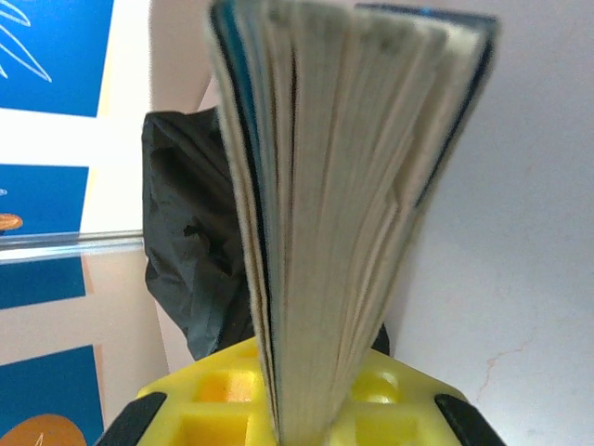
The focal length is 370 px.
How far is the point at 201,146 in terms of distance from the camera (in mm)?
363

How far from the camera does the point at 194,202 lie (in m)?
0.373

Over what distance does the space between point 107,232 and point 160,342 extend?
0.288 metres

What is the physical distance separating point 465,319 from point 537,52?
0.158 meters

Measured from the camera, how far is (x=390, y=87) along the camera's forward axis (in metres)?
0.052

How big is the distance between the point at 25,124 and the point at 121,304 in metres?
0.443

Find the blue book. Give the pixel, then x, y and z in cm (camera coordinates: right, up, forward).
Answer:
(343,214), at (0.7, 0.1, 5.5)

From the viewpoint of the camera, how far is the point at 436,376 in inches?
9.88

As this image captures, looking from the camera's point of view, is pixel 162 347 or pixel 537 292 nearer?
pixel 537 292

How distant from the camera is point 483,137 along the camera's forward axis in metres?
0.217

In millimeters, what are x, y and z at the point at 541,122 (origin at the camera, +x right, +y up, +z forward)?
(130, 53, 191)

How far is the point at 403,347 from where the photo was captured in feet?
0.897

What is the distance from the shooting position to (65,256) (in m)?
0.816

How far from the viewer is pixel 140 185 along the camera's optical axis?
29.30 inches

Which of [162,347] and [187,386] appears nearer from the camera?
[187,386]

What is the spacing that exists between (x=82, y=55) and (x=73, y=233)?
0.486 m

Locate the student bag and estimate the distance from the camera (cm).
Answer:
(196, 269), 38.7 cm

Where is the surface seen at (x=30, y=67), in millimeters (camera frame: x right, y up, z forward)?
(-337, 198, 459)

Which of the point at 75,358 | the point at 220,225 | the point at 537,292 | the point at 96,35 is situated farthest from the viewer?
the point at 75,358
